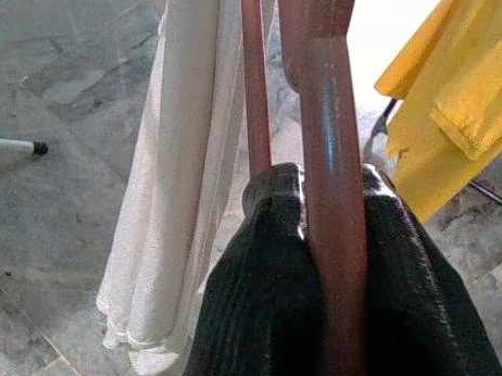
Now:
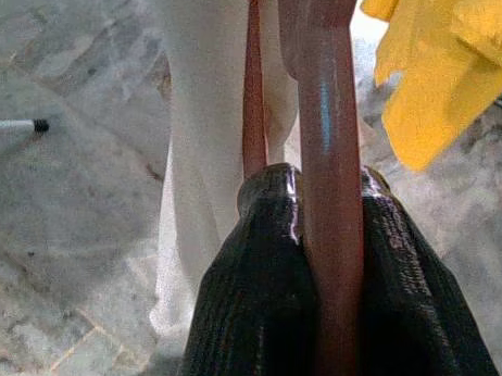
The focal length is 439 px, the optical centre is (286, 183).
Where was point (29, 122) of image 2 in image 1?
[29, 143]
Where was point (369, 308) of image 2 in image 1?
on the gripper
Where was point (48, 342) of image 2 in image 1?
[8, 367]
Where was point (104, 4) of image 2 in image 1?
[120, 43]
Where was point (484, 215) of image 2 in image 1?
hidden
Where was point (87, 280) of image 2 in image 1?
[59, 308]
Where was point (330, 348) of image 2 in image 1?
on the gripper
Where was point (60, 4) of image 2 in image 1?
[78, 37]
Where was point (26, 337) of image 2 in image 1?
out of view
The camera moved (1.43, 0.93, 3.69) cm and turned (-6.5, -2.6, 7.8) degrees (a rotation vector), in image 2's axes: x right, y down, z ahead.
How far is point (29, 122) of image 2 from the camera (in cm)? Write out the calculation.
Same point in image 1: (29, 143)
Lens distortion: small
Corrected for the turn = (29, 143) rotated by (6.5, 2.6, -7.8) degrees = (46, 128)
Shift in x = 46 - 29 = 17 px
Pixels from centre = 46 - 286 = -240 px
Depth = (focal length × move right - pixels from centre × move ahead) / shift = (439 × 1.43 - (-240) × 3.69) / 17 = (627.77 - (-885.6)) / 17 = 1513.37 / 17 = 89.0 cm
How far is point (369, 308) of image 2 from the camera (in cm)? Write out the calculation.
Same point in image 1: it moves with the camera, so can't triangulate
Depth by eye ≈ 5.8 cm
